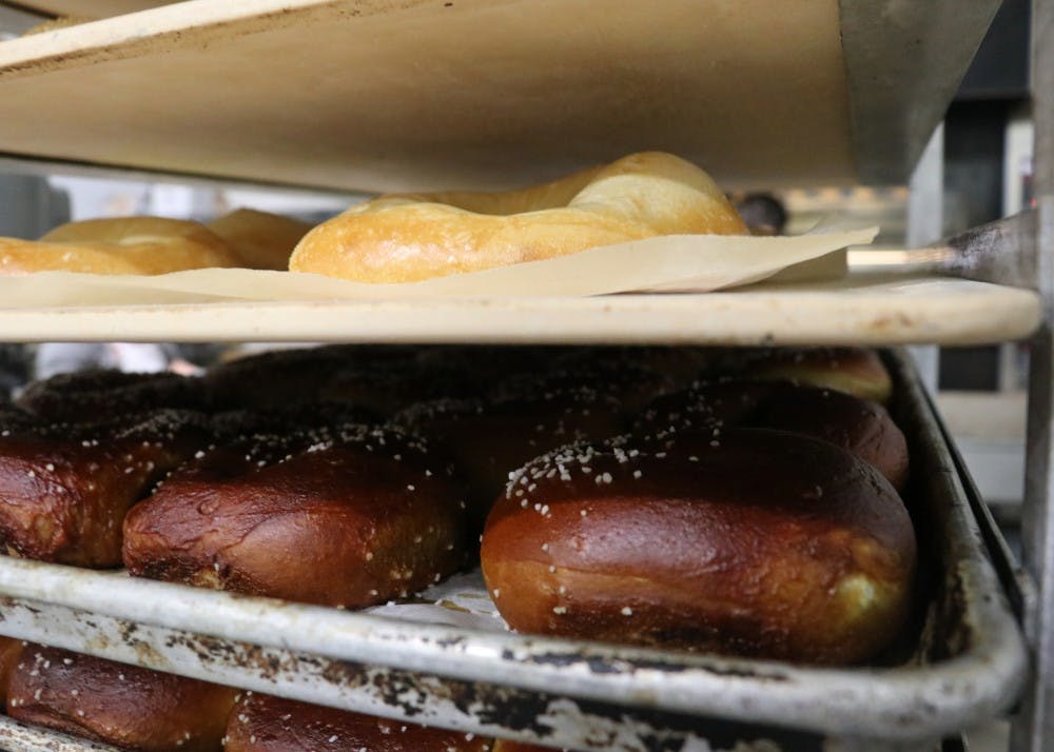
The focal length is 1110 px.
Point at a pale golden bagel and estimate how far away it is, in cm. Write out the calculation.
Pixel: (516, 221)
Opposite edges: (292, 256), (719, 193)
Apparent size = √((719 − 292)² + (256 − 193)²) = 432 px
Physical size ≈ 12.0 cm
Distance from the camera = focal length × physical size ÷ apparent size = 1110 × 12.0 ÷ 432 = 30.8 cm
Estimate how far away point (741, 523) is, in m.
0.262
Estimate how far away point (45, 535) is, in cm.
32.8
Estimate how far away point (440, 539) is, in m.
0.334
